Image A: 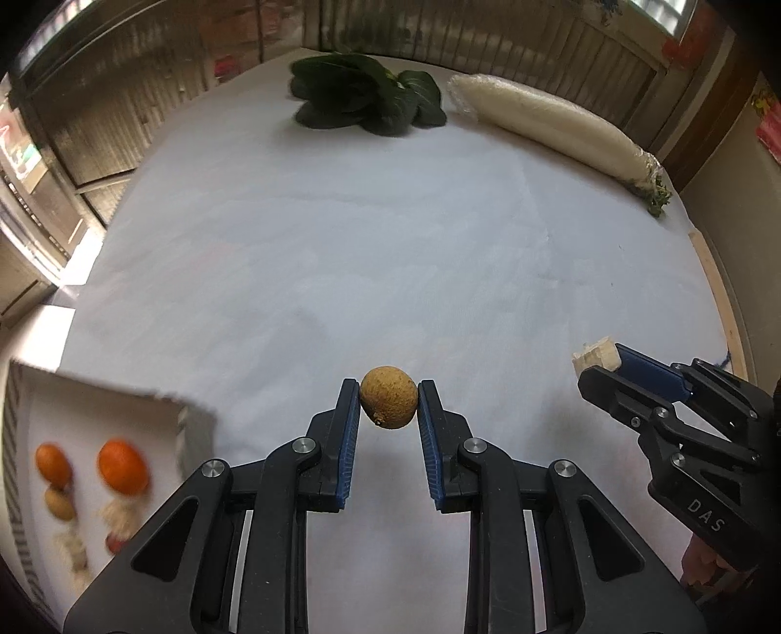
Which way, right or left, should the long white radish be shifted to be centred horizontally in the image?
Left
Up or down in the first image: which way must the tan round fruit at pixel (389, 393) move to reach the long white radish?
Up
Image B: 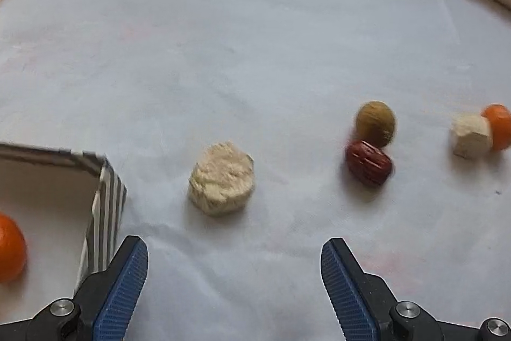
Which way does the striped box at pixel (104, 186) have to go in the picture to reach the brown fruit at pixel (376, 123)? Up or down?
Up
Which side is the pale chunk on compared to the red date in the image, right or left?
Left
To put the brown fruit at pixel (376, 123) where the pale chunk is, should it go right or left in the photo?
Left
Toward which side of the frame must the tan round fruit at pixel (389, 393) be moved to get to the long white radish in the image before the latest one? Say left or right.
Right
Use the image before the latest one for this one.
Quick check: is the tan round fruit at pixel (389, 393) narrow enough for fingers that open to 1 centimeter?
No
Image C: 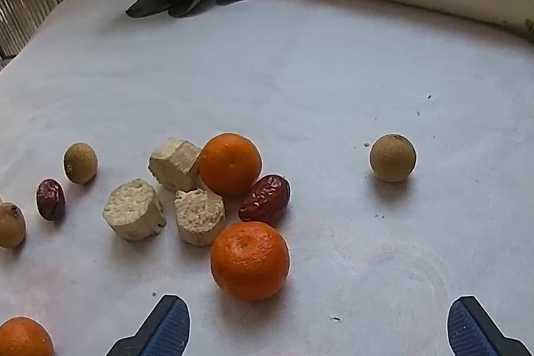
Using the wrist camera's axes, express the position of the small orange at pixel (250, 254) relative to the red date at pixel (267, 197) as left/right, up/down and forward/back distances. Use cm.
0.3 centimeters left, 2.3 centimeters down and 2.9 centimeters back
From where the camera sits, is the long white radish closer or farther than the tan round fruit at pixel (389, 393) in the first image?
Farther
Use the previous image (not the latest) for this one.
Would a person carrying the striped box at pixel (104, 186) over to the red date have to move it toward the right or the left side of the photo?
Right
